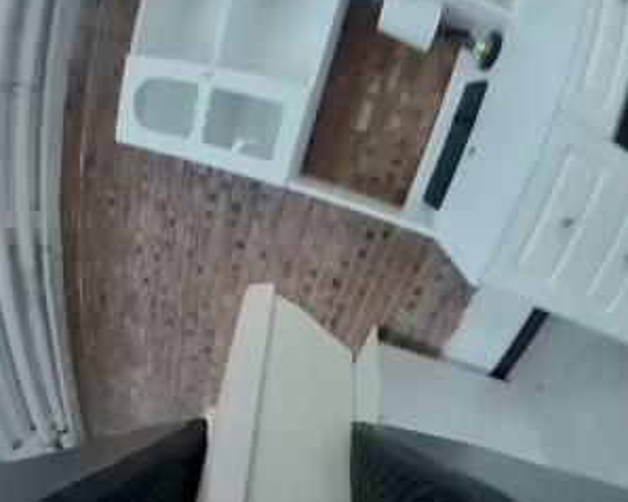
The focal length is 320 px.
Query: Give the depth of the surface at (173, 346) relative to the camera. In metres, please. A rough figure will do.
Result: The z-distance from the camera to the surface at (173, 346) is 1.68m.
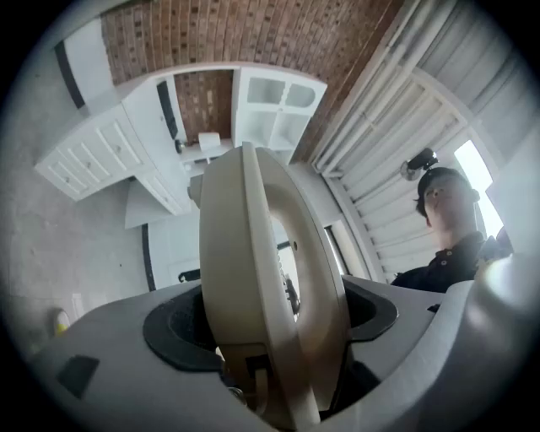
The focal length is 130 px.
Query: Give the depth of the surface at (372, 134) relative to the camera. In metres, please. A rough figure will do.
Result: The z-distance from the camera to the surface at (372, 134) is 1.28m.
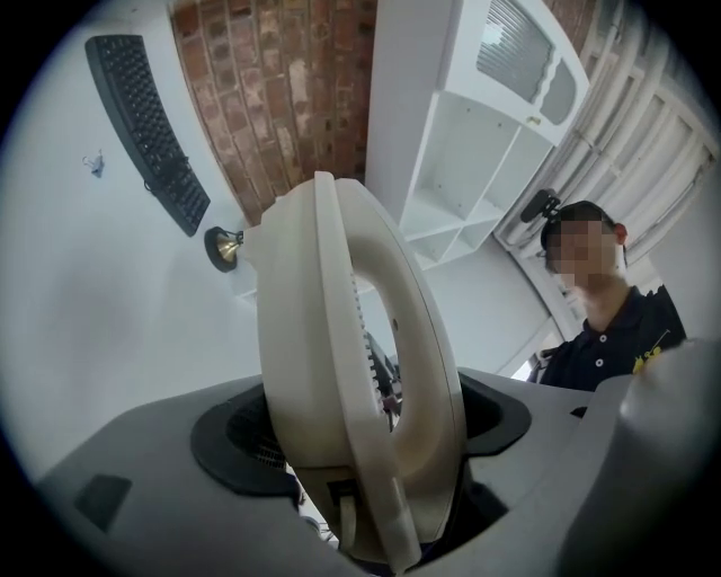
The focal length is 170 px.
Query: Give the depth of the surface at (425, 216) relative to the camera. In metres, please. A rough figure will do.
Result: The z-distance from the camera to the surface at (425, 216) is 0.58m.
